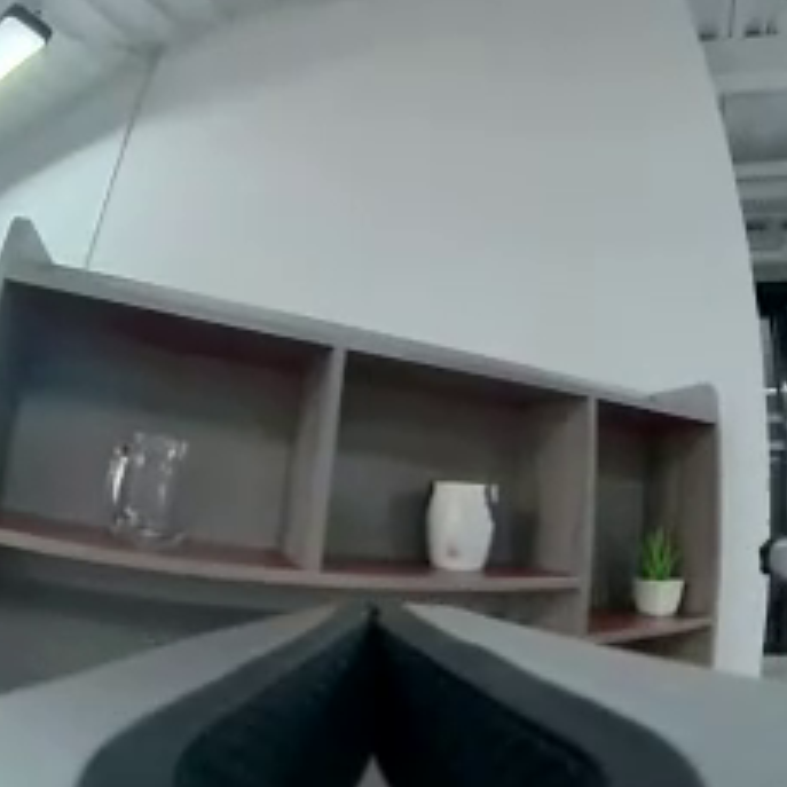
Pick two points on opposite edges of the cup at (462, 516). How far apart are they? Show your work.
Actual size: about 9.8 cm
Endpoints: (462, 482), (462, 572)
Size in the image = 572 - 482 = 90 px
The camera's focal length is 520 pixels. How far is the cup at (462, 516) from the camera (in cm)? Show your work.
Depth = focal length * actual size / size in the image = 520 * 9.8 / 90 = 56.6 cm
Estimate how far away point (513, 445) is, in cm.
68.5
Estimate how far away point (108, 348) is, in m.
0.516
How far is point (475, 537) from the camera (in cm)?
53.2
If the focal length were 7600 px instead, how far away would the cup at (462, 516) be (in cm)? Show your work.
Depth = focal length * actual size / size in the image = 7600 * 9.8 / 90 = 827.6 cm
